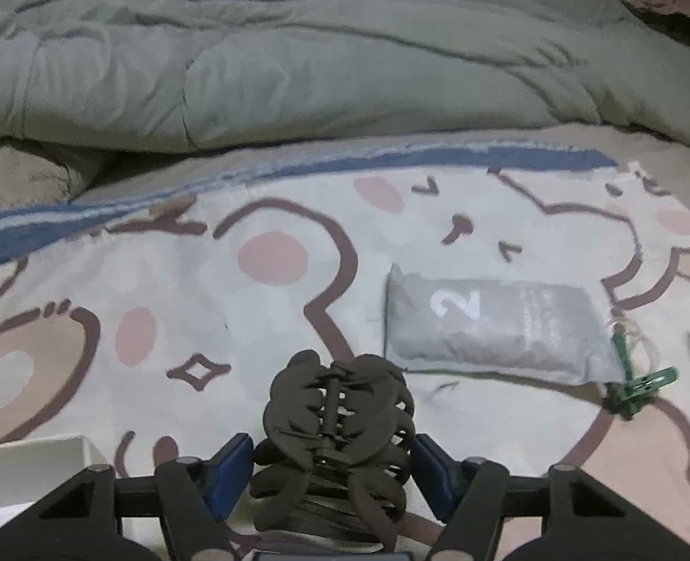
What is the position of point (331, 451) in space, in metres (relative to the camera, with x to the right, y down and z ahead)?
(-0.005, 0.058, 0.129)

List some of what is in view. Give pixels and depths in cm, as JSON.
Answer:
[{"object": "bear-print blanket", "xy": [224, 299], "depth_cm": 25.1}, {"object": "rumpled grey duvet", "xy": [278, 60], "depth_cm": 44.3}, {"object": "green clip", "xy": [637, 386], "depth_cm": 19.3}]

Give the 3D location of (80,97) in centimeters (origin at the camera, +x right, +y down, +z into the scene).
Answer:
(-27.4, -20.9, 33.4)

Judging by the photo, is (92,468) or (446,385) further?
(446,385)

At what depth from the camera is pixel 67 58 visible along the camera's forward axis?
0.328 meters

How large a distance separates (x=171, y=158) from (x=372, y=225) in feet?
1.012

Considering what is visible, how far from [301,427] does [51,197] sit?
404 millimetres

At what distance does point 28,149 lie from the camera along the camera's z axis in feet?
1.130

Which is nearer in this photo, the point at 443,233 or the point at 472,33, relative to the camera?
the point at 443,233

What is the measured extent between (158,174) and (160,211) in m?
0.168

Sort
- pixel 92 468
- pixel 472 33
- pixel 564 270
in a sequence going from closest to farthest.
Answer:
pixel 92 468
pixel 564 270
pixel 472 33

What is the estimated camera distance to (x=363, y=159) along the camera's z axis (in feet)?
1.252

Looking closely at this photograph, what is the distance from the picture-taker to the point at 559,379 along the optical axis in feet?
0.669

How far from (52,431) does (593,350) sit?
1.069 feet

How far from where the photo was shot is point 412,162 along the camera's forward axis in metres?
0.362

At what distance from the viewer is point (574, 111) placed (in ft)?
1.958

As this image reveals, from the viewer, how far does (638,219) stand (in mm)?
360

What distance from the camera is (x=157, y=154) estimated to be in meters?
0.468
